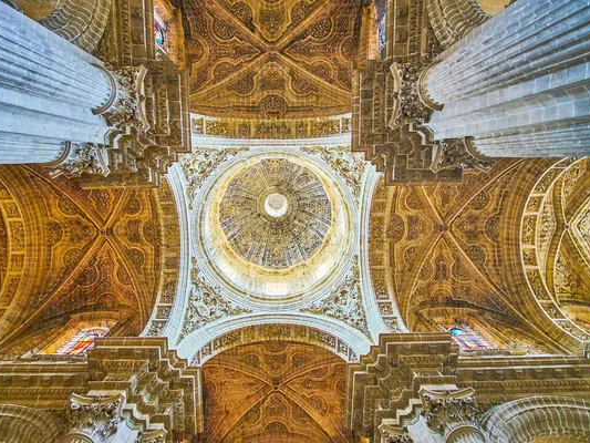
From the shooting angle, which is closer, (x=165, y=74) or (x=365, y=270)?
(x=165, y=74)

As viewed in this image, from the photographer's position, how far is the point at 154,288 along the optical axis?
14478 mm

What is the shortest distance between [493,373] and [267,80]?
556 inches

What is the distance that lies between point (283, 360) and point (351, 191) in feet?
27.7

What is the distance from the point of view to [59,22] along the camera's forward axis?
25.2ft

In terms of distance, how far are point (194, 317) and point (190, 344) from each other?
1.29 meters

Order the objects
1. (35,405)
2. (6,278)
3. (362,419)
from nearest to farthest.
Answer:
(35,405) → (362,419) → (6,278)

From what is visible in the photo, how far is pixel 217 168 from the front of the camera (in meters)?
15.6

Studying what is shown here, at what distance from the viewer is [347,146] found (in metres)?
15.5

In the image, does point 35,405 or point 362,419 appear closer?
point 35,405

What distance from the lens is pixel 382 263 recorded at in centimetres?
1529

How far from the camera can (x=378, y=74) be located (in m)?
9.92

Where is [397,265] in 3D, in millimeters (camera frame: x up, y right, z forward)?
(-1977, 4640, 15472)

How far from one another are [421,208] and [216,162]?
380 inches

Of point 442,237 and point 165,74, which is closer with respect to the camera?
point 165,74

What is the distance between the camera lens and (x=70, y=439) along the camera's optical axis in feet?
23.1

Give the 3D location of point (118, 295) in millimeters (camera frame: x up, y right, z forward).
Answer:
(-3393, -8126, 15276)

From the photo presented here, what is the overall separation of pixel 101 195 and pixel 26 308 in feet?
17.9

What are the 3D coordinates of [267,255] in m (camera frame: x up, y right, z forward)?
(-1.98, -1.64, 19.73)

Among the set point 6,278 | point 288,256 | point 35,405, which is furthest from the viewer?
point 288,256

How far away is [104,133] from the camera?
770 cm

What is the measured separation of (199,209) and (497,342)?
43.8 ft

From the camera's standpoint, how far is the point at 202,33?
47.3ft
